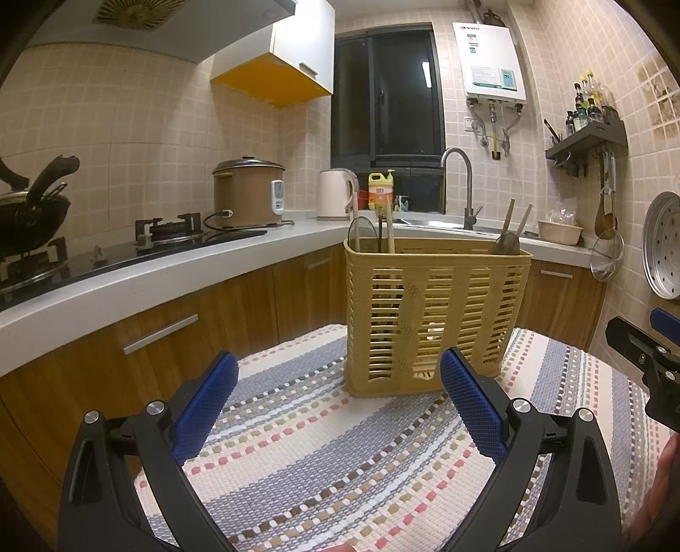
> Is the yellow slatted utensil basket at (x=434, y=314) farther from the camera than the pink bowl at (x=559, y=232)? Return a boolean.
false
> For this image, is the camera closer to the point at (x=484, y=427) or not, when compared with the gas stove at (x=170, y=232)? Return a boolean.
true
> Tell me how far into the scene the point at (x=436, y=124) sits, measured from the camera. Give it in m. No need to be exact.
The camera is 1.22 m from the point at (x=436, y=124).
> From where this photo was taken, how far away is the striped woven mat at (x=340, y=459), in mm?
Looks like 174 mm.
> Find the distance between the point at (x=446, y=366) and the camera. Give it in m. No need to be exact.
Its depth is about 0.10 m.
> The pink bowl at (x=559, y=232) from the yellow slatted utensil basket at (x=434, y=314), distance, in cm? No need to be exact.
Estimated: 100 cm.
